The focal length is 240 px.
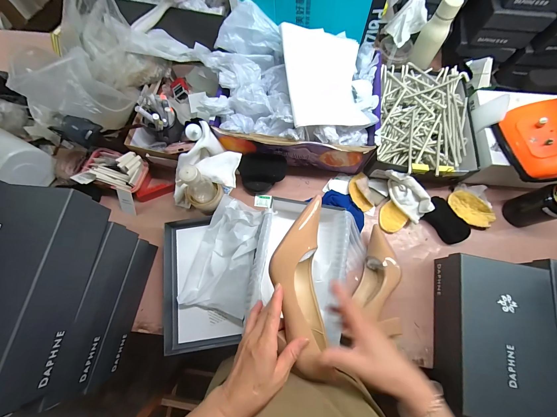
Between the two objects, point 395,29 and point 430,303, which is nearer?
point 430,303

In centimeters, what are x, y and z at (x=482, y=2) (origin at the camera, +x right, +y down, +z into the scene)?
(54.5, -55.2, 63.9)

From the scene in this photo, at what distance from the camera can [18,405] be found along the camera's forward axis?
1.050ft

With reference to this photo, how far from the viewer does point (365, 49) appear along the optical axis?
0.61 m

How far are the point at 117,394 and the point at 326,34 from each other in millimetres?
1616

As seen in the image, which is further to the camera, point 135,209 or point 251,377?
point 135,209

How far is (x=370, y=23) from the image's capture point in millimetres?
568

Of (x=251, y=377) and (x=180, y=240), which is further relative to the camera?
(x=180, y=240)

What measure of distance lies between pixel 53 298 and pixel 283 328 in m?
0.34

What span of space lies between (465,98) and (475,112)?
5.9 cm

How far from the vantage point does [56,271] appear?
0.36 m

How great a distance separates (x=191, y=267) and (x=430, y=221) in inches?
25.19

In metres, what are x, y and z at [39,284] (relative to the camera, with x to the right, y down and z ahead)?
(-0.331, 0.105, 0.332)

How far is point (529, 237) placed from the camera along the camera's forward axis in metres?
0.62

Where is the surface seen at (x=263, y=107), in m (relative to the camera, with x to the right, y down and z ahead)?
(-0.036, -0.240, 0.565)

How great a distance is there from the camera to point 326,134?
0.54m

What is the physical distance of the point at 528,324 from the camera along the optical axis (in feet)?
1.53

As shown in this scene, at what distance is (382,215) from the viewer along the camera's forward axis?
2.110ft

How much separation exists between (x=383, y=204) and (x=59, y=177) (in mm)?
892

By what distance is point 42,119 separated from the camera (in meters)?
0.62

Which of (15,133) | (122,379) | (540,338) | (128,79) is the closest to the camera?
(540,338)

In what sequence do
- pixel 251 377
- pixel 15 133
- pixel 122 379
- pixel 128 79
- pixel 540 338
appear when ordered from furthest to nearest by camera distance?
pixel 122 379, pixel 15 133, pixel 128 79, pixel 540 338, pixel 251 377

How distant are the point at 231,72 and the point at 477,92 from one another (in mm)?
642
